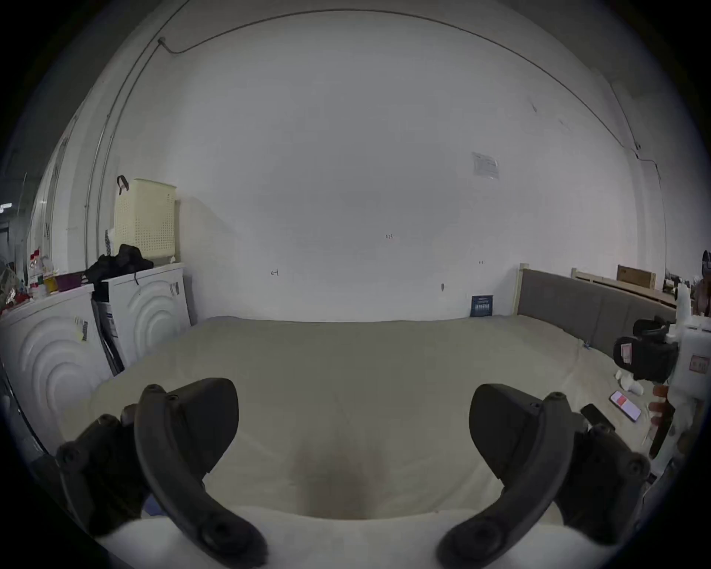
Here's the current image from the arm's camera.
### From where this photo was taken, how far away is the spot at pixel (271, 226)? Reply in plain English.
The distance from the camera to the spot at pixel (271, 226) is 1.097 m.

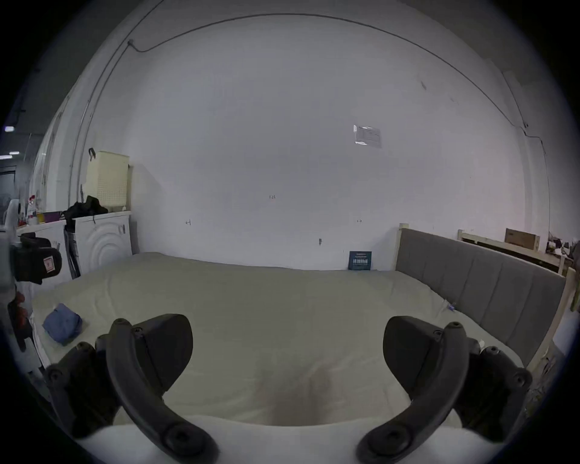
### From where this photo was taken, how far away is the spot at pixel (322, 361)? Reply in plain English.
The distance from the camera to the spot at pixel (322, 361) is 0.376 m.

